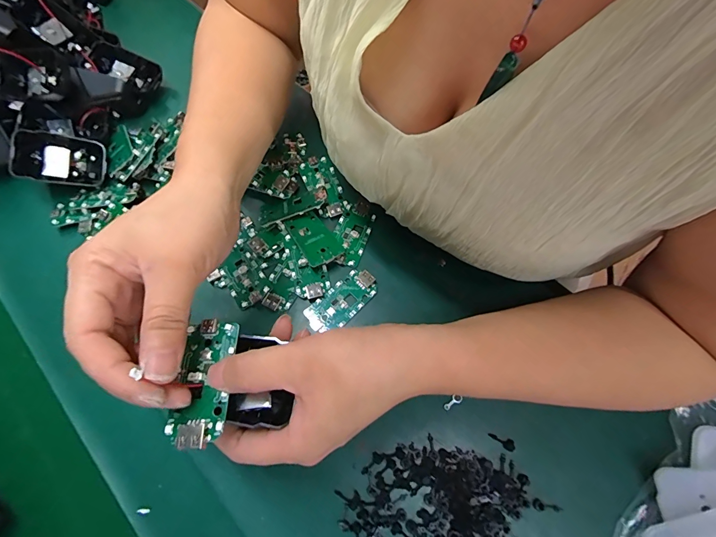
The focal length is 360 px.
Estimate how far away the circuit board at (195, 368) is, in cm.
18.6
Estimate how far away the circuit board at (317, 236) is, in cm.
30.9
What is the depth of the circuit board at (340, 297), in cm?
29.4
